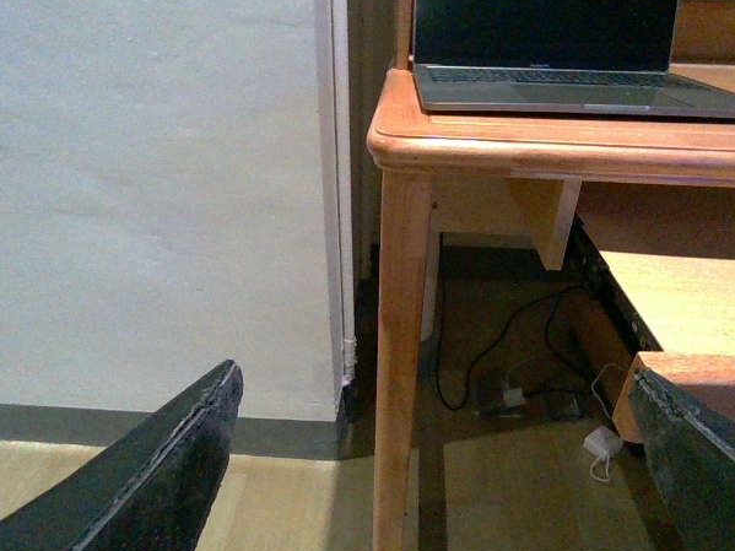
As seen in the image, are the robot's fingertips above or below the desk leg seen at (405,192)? Below.
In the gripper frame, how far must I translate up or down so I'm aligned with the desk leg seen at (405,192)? 5.6 centimeters down.
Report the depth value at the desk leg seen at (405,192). 36.2 centimeters.
